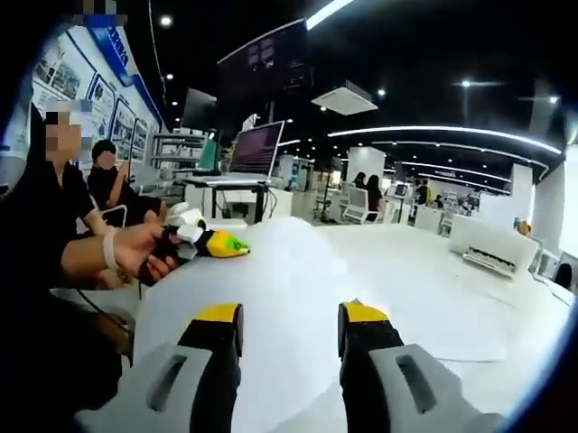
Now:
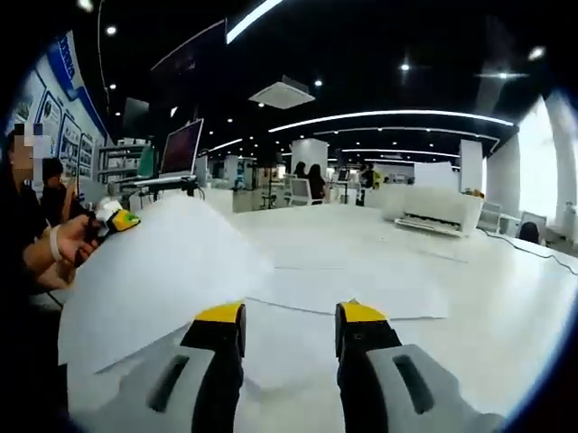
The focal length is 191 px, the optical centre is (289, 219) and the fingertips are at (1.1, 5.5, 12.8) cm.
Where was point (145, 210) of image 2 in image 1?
[237, 225]
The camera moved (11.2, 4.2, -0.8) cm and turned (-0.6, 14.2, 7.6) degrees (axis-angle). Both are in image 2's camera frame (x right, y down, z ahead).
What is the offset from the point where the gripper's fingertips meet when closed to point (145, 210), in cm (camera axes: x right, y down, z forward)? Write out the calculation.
Same point in image 1: (237, 225)
Lens distortion: too large to triangulate
Depth by eye: about 23.5 cm
Right of the camera: about -22.3 cm
Down from the camera: about -1.3 cm
Offset = (right, down, depth) - fingertips = (-22.3, -1.3, 23.5) - (1.1, 5.5, 12.8) = (-23.4, -6.8, 10.7) cm
Between the fingers? no
